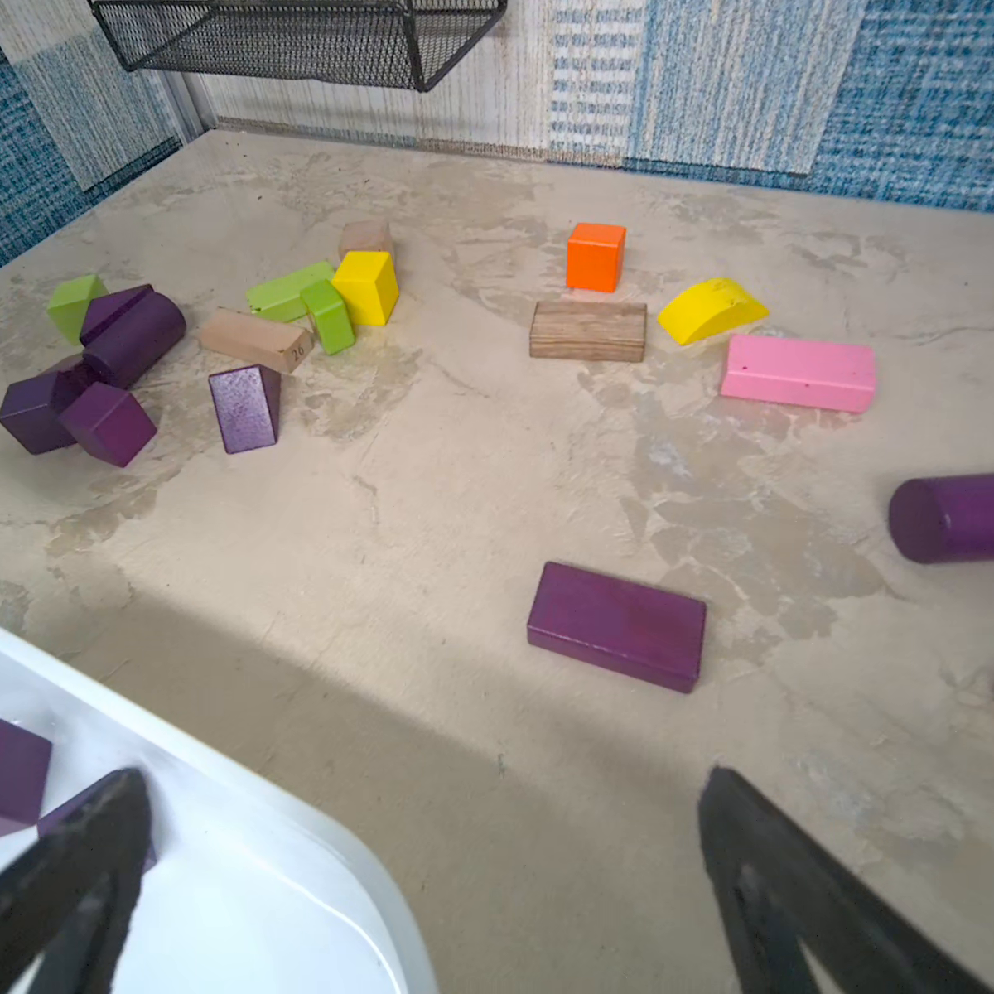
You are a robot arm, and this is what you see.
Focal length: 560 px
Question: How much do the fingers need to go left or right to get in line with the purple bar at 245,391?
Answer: left: 0.100 m

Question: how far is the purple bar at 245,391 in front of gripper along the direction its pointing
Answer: ~0.229 m

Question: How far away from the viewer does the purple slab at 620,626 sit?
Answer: ~0.202 m

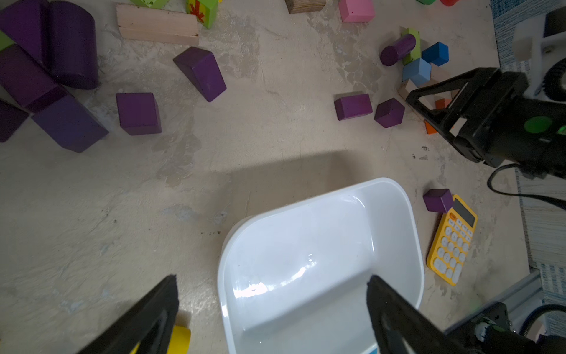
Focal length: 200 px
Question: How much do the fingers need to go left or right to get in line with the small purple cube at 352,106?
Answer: right: 0.117 m

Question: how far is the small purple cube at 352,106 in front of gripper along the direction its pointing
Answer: ~0.241 m

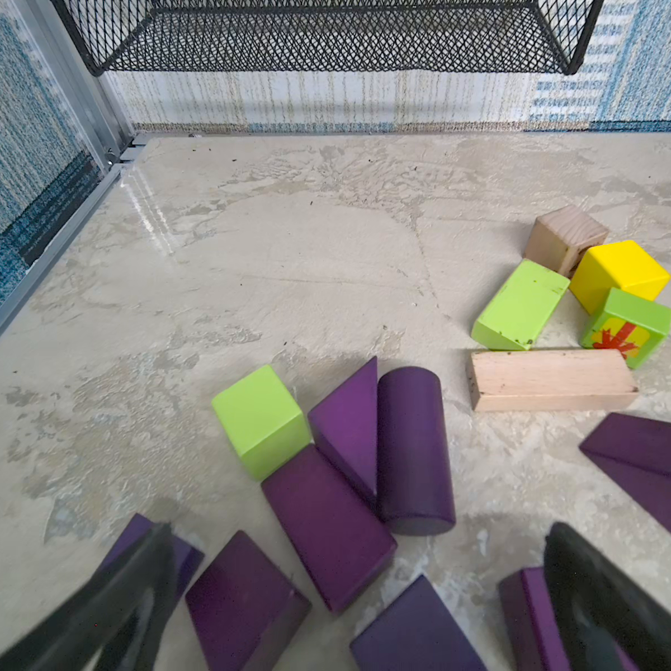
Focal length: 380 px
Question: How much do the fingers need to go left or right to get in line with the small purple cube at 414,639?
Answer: right: 0.016 m

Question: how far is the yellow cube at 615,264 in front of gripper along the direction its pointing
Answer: ~0.133 m

